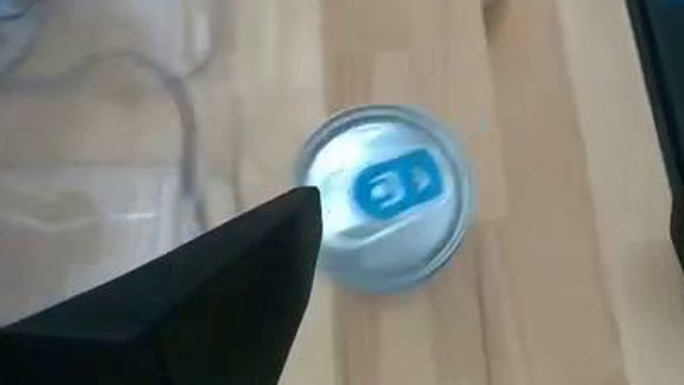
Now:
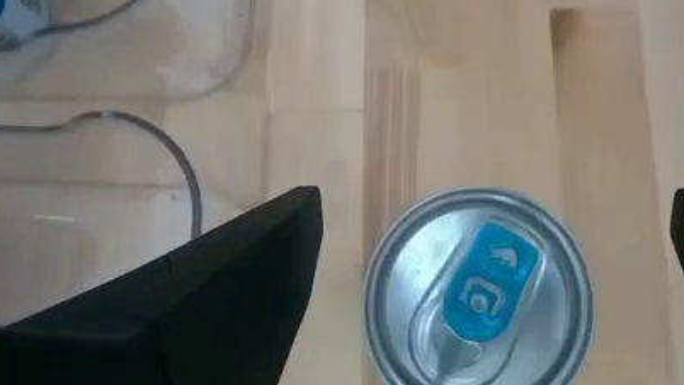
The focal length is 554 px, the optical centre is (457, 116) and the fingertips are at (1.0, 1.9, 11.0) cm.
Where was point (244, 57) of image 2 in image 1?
[215, 47]
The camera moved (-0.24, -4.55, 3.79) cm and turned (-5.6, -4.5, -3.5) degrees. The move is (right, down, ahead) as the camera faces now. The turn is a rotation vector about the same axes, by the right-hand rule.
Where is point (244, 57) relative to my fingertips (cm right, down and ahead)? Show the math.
Match in image 1: (215, 47)
Lens distortion: small
Without the rotation = (215, 47) rotated by (5.6, 4.5, 3.5) degrees = (268, -19)
Shift in y = -19 − 57 = -76 px
Pixels from centre = -19 − 116 = -135 px
Depth = (focal length × move down − pixels from centre × move ahead) ÷ shift = (554 × (-4.55) − (-135) × 3.79) ÷ (-76) = (-2520.7 − (-511.65)) ÷ (-76) = -2009.05 ÷ (-76) = 26.4 cm
Right of the camera = (x − centre x) × depth ÷ focal length = (244 − 457) × 26.4 ÷ 554 = -10.2 cm
Down from the camera = (y − centre y) × depth ÷ focal length = (57 − 116) × 26.4 ÷ 554 = -2.8 cm
Offset = (right, down, depth) − fingertips = (-10.2, -2.8, 26.4) − (1.0, 1.9, 11.0) = (-11.2, -4.7, 15.4) cm
If I closed now, would that point be between the fingertips? no
